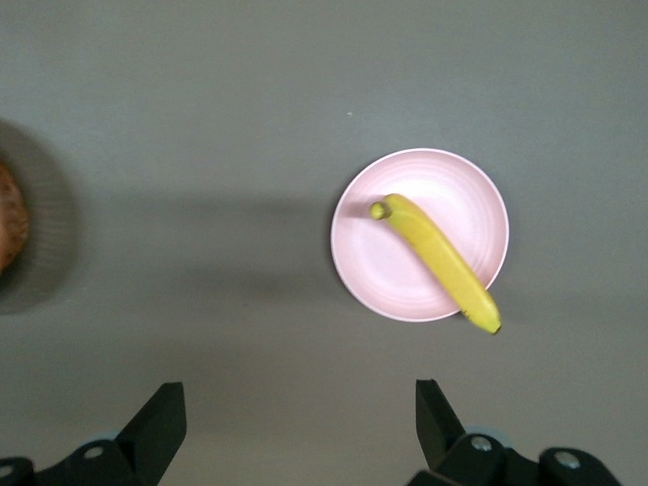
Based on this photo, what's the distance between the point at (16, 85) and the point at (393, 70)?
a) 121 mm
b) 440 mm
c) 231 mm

b) 440 mm

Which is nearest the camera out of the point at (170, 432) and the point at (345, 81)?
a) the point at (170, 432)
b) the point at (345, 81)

a) the point at (170, 432)

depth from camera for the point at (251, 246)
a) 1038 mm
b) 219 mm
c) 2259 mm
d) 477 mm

d) 477 mm

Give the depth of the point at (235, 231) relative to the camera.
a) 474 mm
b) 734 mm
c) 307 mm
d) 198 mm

a) 474 mm

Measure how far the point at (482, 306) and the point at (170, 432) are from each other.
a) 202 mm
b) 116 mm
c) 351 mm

c) 351 mm

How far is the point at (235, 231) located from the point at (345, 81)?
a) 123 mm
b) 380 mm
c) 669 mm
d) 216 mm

d) 216 mm

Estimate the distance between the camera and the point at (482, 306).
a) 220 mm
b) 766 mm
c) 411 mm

c) 411 mm

